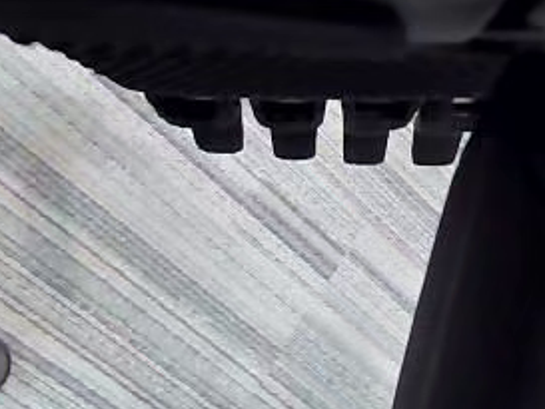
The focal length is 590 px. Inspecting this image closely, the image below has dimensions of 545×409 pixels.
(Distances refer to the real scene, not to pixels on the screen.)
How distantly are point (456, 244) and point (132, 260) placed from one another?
1.832 feet

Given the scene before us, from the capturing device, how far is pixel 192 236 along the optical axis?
62.3 centimetres

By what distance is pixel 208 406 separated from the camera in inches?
23.94

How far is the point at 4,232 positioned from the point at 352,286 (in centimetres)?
35.6

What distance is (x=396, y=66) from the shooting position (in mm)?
64

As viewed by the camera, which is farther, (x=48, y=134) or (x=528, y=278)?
(x=48, y=134)

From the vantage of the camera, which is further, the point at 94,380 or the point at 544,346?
the point at 94,380

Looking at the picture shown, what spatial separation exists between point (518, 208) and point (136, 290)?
0.571 metres

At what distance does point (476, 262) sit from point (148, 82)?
45 millimetres

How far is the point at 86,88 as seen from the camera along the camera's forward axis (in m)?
0.600

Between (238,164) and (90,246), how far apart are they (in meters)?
0.169

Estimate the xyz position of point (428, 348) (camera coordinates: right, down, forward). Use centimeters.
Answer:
(1.9, 1.7, 6.9)

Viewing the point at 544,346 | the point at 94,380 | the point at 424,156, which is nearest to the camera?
the point at 544,346

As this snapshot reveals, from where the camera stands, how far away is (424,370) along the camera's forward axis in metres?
0.070

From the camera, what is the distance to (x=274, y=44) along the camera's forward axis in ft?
0.206

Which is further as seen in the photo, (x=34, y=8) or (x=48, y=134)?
(x=48, y=134)

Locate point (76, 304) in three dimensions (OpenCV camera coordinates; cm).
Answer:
(-18.0, 9.3, 57.7)

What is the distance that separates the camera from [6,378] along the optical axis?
1.809ft

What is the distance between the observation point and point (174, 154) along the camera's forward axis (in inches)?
24.58

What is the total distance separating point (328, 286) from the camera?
0.672 m

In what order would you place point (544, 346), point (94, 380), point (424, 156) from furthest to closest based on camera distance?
1. point (94, 380)
2. point (424, 156)
3. point (544, 346)

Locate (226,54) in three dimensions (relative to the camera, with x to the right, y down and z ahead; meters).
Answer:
(-0.005, -0.016, 0.066)

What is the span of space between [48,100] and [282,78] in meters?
0.564
